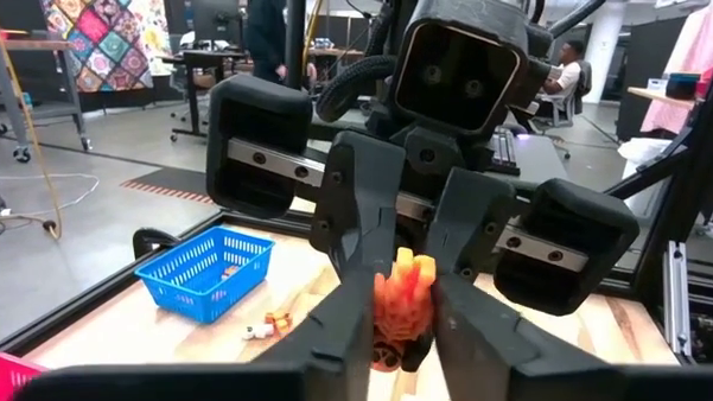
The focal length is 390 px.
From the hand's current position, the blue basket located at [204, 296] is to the left.
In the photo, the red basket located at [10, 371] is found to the left of the gripper.
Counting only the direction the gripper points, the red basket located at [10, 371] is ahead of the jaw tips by 17.6 centimeters.
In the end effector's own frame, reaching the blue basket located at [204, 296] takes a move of 20.3 centimeters to the left, 18.5 centimeters down and 29.4 centimeters forward.
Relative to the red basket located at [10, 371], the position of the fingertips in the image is higher.
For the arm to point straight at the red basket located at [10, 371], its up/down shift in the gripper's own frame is 19.1 centimeters down.
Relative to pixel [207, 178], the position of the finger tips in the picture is lower.
